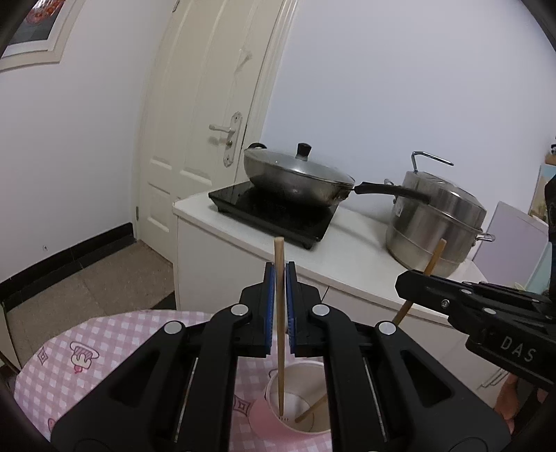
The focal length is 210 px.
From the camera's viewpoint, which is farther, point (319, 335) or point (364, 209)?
point (364, 209)

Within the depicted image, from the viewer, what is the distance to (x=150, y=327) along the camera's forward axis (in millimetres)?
242

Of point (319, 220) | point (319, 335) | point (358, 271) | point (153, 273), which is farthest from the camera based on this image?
point (153, 273)

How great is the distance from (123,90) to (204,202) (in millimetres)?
1159

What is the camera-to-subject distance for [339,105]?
712 millimetres

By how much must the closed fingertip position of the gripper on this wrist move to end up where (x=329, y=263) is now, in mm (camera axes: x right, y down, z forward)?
(101, 64, 289)

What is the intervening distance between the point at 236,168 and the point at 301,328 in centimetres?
92.5

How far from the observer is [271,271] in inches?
4.30

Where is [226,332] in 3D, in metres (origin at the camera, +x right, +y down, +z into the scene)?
(-0.019, 0.041, 0.066)

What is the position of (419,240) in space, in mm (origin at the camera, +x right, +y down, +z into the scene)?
(337, 62, 437)

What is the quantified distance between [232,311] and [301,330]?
0.028 meters

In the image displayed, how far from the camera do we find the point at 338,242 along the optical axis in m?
0.520

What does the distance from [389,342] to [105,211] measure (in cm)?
167.3

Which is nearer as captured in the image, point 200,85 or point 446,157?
point 446,157

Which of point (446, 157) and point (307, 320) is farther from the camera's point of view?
point (446, 157)

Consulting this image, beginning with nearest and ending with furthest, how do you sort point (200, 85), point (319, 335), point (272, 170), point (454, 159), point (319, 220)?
1. point (319, 335)
2. point (272, 170)
3. point (319, 220)
4. point (454, 159)
5. point (200, 85)

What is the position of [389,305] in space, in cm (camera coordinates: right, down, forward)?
(20.8, 17.3, 34.3)

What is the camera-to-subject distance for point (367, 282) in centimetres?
38.1

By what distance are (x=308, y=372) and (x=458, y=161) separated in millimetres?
856

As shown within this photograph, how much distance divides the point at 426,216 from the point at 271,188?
379 millimetres

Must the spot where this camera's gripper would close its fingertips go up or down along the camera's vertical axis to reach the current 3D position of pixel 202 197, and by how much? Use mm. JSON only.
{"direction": "up", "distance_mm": 81}

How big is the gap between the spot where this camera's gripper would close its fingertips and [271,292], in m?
0.039

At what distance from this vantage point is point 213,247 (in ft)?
1.493

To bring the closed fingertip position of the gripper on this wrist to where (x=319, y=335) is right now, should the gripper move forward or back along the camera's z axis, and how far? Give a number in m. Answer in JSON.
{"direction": "back", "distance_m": 0.062}

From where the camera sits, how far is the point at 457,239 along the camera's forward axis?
379mm

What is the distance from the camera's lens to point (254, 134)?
86.1 cm

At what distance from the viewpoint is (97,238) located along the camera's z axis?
1.115 m
